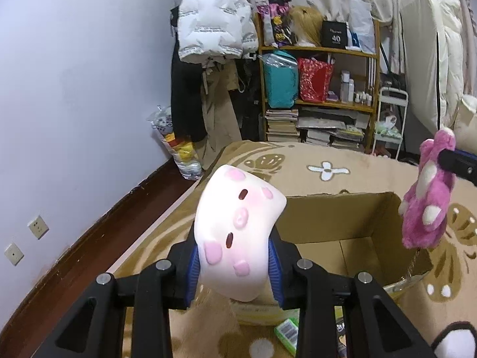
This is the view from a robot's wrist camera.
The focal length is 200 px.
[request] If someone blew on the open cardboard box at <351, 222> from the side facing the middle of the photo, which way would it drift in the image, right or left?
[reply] right
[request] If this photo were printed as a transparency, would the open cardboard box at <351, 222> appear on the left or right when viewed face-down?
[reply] left
